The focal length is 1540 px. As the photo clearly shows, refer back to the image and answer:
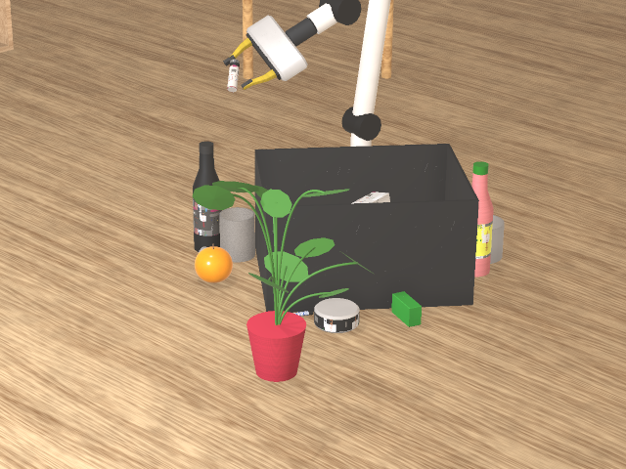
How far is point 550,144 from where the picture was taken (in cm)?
378.3

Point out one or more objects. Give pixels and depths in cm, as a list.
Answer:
- mug (238, 233): 312.2 cm
- bottle (202, 216): 315.2 cm

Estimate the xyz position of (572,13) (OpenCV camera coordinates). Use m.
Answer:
(0.815, -0.695, 4.840)

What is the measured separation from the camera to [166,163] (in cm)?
364.3

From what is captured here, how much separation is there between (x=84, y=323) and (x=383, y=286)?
57.0 cm

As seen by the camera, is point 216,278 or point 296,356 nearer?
point 296,356

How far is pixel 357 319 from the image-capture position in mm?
2880

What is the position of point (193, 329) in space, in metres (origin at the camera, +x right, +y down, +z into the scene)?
(-0.223, 0.178, 2.878)

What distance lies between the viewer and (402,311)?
9.530 ft

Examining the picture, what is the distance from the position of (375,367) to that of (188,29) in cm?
213.1

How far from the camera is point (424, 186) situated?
10.466 feet

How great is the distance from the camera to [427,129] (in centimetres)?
387.0

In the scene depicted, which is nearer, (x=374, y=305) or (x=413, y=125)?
(x=374, y=305)

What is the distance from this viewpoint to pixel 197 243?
3186 mm

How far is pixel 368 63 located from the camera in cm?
347.4

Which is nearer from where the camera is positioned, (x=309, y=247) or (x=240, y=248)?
(x=309, y=247)

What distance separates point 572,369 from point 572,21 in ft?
7.313

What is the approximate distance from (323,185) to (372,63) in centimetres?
43.4
